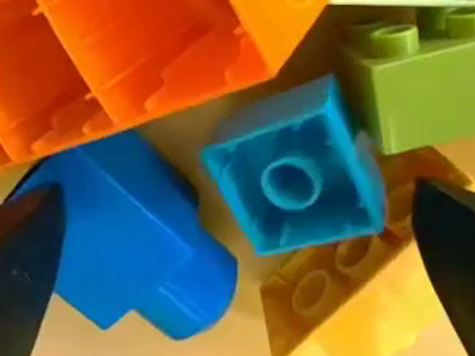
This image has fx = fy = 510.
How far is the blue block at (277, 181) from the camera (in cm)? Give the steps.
Physical size ≈ 3.4 cm
Edges: (227, 200), (370, 147)
Size in the image = √((370 - 227)² + (200 - 147)²) = 153 px
Depth = focal length × physical size / size in the image = 510 × 3.4 / 153 = 11.3 cm
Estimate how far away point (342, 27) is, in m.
0.13
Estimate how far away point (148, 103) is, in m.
0.09
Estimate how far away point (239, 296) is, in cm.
15.8
